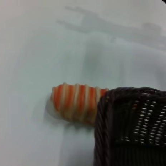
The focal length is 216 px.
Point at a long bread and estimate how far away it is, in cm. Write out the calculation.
Pixel: (75, 102)
Edge pixels: (74, 121), (81, 84)
Size in pixels = sqrt((81 - 74)^2 + (121 - 84)^2) = 38 px
True size: about 6.4 cm
Depth = focal length * true size / size in pixels = 216 * 6.4 / 38 = 36.4 cm
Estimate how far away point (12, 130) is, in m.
0.354
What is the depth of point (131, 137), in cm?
35.7
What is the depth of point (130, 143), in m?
0.357
